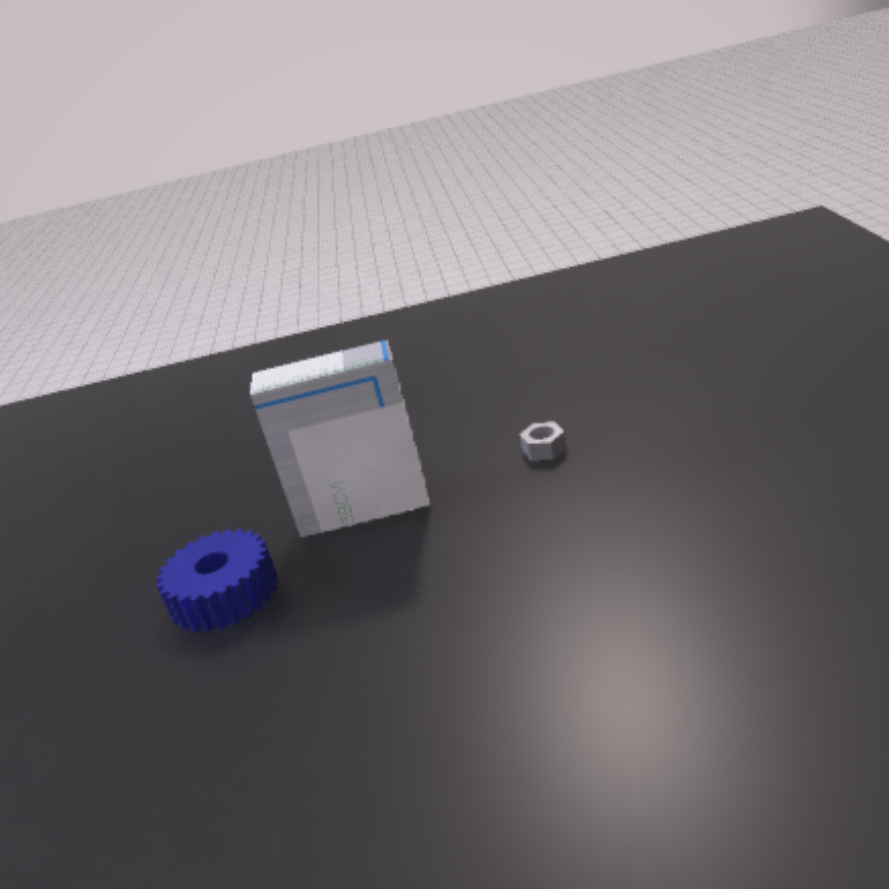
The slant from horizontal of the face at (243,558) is 0 deg.
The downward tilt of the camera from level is 30 deg.
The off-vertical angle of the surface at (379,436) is 0 deg.
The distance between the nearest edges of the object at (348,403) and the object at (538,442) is 3.5 cm.
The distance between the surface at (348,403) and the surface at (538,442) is 6.6 cm.
